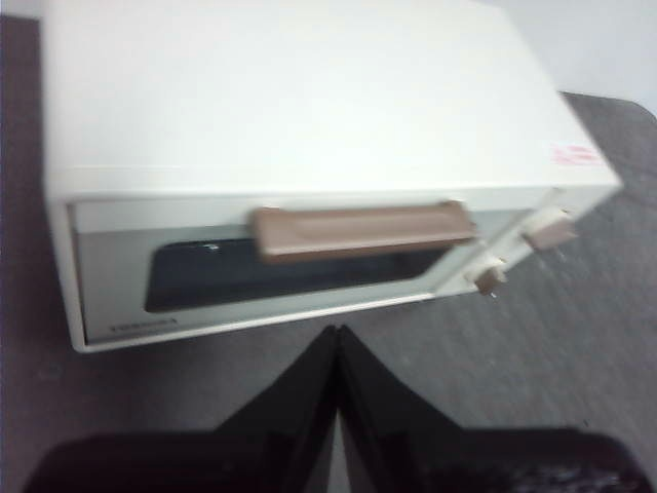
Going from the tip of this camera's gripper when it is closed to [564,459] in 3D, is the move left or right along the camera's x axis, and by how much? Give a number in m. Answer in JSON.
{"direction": "right", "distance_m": 0.024}

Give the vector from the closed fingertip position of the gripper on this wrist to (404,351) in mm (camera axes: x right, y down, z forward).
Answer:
(64, 70, 320)

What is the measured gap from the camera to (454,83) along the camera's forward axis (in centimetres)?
32.6

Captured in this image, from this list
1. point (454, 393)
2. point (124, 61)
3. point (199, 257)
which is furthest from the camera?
point (454, 393)

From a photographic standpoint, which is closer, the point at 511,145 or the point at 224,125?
the point at 224,125

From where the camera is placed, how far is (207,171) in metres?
0.208

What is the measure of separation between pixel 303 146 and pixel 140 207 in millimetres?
84

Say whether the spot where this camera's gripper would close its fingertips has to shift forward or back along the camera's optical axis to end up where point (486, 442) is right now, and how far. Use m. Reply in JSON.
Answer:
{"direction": "back", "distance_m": 0.068}

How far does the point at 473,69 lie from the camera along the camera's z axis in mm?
348

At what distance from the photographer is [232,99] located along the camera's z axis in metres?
0.237

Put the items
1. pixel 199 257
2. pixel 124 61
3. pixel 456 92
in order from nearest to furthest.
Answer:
pixel 124 61, pixel 199 257, pixel 456 92

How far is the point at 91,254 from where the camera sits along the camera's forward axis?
21.9 cm

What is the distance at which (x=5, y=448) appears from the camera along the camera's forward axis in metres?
0.296

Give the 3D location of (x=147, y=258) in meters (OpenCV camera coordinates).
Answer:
(-0.097, 0.006, 0.239)

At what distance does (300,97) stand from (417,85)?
0.300 feet

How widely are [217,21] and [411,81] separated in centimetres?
12.6

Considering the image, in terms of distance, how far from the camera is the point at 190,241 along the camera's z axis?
0.237 m

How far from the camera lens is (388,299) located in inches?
16.74

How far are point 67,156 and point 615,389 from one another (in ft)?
1.844

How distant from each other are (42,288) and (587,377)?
0.530 m

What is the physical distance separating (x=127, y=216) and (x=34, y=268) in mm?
213

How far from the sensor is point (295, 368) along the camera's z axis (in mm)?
103

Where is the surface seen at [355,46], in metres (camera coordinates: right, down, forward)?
(0.013, -0.131, 0.306)

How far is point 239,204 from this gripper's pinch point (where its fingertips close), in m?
0.116

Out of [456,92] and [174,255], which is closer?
[174,255]

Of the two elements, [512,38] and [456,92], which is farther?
[512,38]

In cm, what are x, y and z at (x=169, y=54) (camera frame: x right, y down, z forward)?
(-8.5, -9.8, 23.8)
